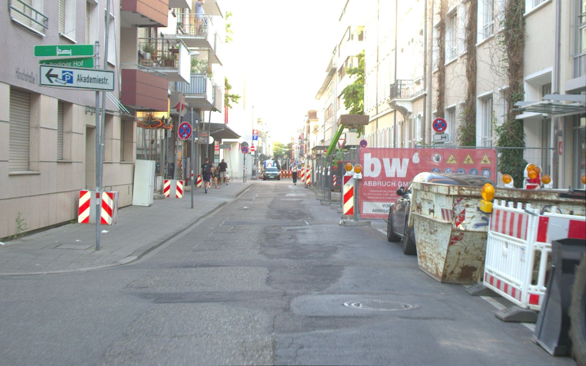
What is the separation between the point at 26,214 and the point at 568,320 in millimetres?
12992

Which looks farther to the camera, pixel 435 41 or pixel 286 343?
pixel 435 41

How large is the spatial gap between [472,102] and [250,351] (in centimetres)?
2936

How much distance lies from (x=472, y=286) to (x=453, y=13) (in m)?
31.9

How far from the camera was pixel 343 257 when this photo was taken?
54.8 ft

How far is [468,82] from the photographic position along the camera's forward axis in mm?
40523

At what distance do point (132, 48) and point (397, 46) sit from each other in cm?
3466

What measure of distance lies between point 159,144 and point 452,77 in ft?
41.9

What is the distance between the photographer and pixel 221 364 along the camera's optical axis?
7775 mm

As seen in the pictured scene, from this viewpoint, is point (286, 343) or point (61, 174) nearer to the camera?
point (286, 343)

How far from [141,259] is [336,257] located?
3.12 meters

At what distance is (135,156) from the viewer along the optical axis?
3397 centimetres

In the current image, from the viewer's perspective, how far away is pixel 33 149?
67.0ft

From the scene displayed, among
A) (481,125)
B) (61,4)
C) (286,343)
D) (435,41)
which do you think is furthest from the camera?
(435,41)

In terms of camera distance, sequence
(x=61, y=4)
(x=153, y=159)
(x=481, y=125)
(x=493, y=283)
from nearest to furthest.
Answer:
(x=493, y=283) < (x=61, y=4) < (x=153, y=159) < (x=481, y=125)

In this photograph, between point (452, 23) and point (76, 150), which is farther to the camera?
point (452, 23)

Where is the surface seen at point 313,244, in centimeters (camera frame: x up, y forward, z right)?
(-119, 1937, 42)

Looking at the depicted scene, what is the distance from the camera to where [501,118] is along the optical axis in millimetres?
36404

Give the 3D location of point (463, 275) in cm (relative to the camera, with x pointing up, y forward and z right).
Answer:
(-119, 1308, 215)

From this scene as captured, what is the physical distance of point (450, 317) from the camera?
10.2m

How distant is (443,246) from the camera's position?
13.7 m

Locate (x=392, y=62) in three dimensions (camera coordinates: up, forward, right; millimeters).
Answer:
(7734, 69929, 6748)

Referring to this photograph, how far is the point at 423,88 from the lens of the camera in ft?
179
